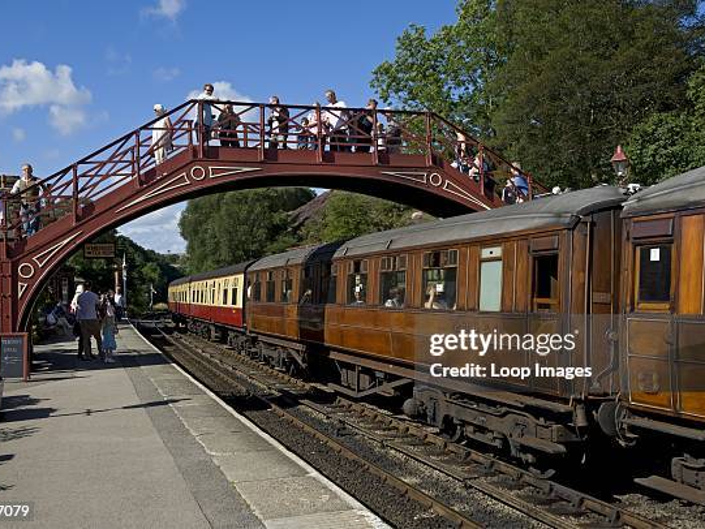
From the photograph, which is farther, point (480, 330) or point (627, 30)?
point (627, 30)

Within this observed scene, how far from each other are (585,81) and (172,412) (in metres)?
22.7

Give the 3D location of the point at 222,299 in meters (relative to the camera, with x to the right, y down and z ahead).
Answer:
(-4.68, 1.24, 28.26)

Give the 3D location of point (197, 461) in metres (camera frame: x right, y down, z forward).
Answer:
(-1.82, 2.32, 9.25)

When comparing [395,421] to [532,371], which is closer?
[532,371]

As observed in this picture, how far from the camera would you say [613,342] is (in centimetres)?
779

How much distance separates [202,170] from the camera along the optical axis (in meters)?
19.0

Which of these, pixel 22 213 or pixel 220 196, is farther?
pixel 220 196

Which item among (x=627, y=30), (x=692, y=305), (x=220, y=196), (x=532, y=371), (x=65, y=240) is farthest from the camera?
(x=220, y=196)

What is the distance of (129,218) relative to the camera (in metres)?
18.9

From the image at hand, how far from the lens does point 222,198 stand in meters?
76.0

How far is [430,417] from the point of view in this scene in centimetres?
1115

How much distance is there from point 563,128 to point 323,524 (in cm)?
2602

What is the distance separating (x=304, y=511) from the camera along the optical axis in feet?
24.0

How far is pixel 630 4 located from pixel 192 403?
2734 centimetres

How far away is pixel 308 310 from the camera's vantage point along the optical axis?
16.7 meters

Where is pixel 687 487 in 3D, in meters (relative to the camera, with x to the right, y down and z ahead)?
(2.87, 1.92, 6.81)

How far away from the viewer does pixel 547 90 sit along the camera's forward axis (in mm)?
30518

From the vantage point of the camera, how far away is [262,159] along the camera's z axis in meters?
19.3

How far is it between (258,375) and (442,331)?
10003 millimetres

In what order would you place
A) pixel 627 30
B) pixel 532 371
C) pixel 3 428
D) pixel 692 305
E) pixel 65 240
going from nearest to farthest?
1. pixel 692 305
2. pixel 532 371
3. pixel 3 428
4. pixel 65 240
5. pixel 627 30

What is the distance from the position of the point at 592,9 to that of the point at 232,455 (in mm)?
27105

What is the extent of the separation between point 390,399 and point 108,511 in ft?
28.3
